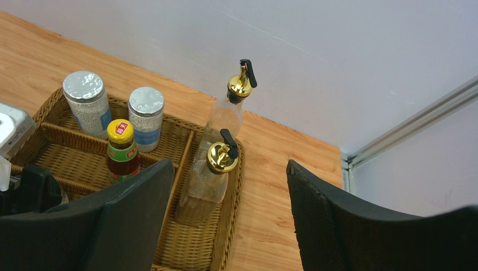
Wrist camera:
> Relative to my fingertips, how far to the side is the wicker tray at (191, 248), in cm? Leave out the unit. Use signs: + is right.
-7.7
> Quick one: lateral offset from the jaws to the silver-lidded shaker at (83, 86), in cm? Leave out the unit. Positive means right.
-23.7
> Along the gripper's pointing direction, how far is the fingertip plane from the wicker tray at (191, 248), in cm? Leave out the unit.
4.6
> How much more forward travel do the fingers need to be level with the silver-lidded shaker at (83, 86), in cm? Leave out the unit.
22.1
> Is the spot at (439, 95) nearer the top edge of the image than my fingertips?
yes
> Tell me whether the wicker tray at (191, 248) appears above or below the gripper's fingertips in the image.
below
